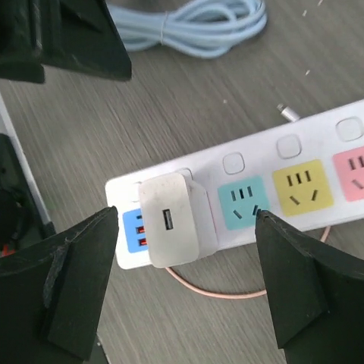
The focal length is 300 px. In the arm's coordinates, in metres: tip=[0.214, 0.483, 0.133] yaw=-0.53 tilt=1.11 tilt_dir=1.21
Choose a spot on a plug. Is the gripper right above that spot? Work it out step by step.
Plug: pixel (174, 220)
Where the gripper would land: (201, 221)
Error right in the picture ≈ -0.014 m
Error up in the picture ≈ 0.001 m
Picture right, in the arm's axes = (cos(yaw), sin(yaw)) = (cos(-0.53), sin(-0.53)) = (0.863, -0.506)
Picture up, in the arm's axes = (-sin(yaw), cos(yaw)) = (0.506, 0.863)
Move = error right · picture right + error up · picture up = -0.014 · (0.863, -0.506) + 0.001 · (0.506, 0.863) = (-0.012, 0.008) m
Target = tip + move = (0.214, 0.483) + (-0.012, 0.008) = (0.202, 0.491) m
Distance to move = √((-0.012)² + 0.008²) = 0.014 m
Lined up (within 0.02 m)? 0.014 < 0.02, so yes
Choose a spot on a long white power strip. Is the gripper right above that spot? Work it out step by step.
Long white power strip: pixel (301, 179)
Where the gripper would land: (201, 221)
Error right in the picture ≈ 0.061 m
Error up in the picture ≈ 0.032 m
Picture right, in the arm's axes = (cos(yaw), sin(yaw)) = (cos(-0.53), sin(-0.53)) = (0.863, -0.506)
Picture up, in the arm's axes = (-sin(yaw), cos(yaw)) = (0.506, 0.863)
Move = error right · picture right + error up · picture up = 0.061 · (0.863, -0.506) + 0.032 · (0.506, 0.863) = (0.069, -0.003) m
Target = tip + move = (0.214, 0.483) + (0.069, -0.003) = (0.283, 0.480) m
Distance to move = √(0.069² + (-0.003)²) = 0.069 m
Lined up (within 0.02 m)? 0.069 ≥ 0.02, so no
